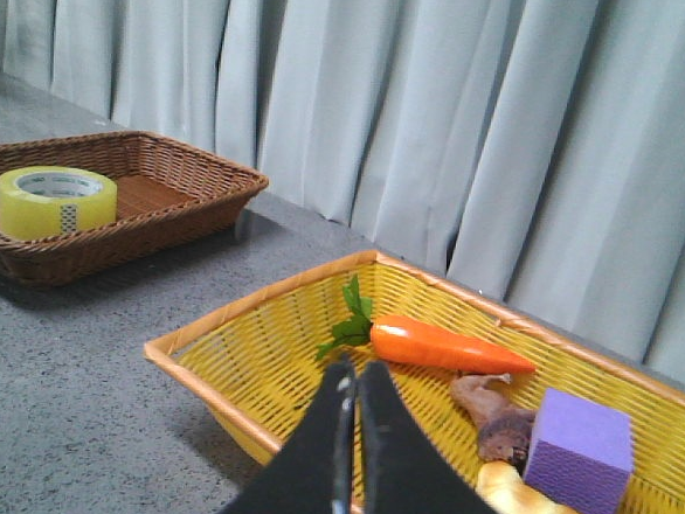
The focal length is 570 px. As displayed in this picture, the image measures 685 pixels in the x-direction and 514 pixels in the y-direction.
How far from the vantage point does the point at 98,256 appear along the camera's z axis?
54.5 cm

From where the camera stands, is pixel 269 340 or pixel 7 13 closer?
pixel 269 340

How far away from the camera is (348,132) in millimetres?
771

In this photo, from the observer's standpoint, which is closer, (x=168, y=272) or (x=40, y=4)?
(x=168, y=272)

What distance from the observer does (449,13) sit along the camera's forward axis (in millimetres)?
627

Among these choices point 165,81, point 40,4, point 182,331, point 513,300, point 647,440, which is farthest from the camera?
point 40,4

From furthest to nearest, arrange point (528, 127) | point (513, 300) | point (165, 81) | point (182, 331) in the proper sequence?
point (165, 81) > point (513, 300) > point (528, 127) > point (182, 331)

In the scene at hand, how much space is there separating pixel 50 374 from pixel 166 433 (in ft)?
0.347

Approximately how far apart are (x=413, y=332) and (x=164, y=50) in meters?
0.679

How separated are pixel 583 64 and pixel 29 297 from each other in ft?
1.962

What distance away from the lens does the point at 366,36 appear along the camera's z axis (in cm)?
72.4

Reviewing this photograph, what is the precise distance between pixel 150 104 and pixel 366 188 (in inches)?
17.30

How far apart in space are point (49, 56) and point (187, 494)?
3.379 feet

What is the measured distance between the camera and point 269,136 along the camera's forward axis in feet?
2.785

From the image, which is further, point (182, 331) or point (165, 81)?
point (165, 81)

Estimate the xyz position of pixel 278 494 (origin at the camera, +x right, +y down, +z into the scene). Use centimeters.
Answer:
(-0.8, 2.9, 7.1)

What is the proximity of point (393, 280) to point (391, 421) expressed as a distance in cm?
48.9

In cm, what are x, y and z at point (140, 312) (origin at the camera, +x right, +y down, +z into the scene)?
(-18.4, 5.1, 53.1)

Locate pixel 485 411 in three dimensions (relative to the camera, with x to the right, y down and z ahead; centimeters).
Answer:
(11.1, 12.0, 44.4)

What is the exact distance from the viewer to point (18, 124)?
36.63 inches

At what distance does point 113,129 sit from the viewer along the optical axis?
1.013 m

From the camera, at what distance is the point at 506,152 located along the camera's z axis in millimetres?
641

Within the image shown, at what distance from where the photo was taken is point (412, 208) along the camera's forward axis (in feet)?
2.373
